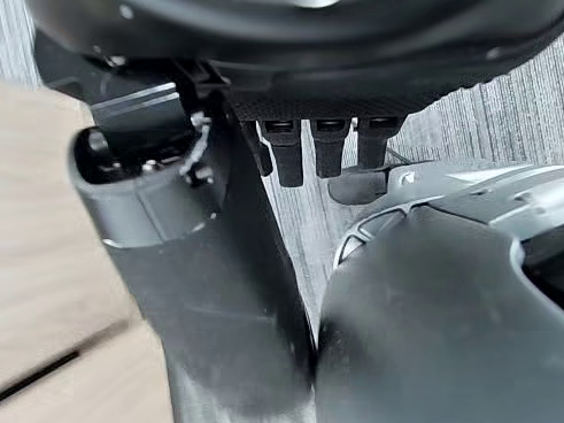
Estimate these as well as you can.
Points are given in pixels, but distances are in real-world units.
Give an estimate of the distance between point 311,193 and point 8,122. 0.452 m
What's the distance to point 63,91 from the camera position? 0.056 m
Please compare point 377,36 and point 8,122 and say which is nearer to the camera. Point 377,36
